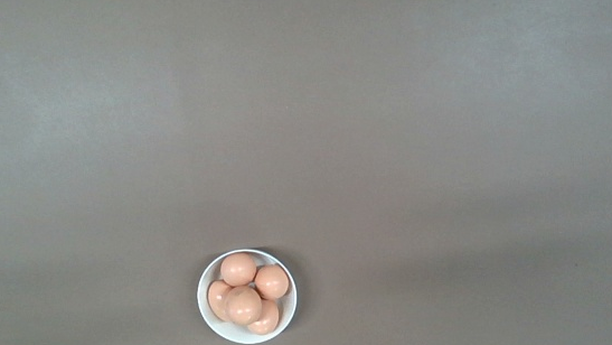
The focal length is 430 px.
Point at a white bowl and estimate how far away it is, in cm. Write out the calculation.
Pixel: (233, 332)
Opposite edges: (197, 296), (295, 296)
Apparent size = 295 - 197 = 98 px
Actual size ≈ 11.9 cm
Depth = focal length × actual size / apparent size = 430 × 11.9 / 98 = 52.2 cm
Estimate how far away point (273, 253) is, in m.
0.55
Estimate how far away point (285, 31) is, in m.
0.50
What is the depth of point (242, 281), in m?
0.51
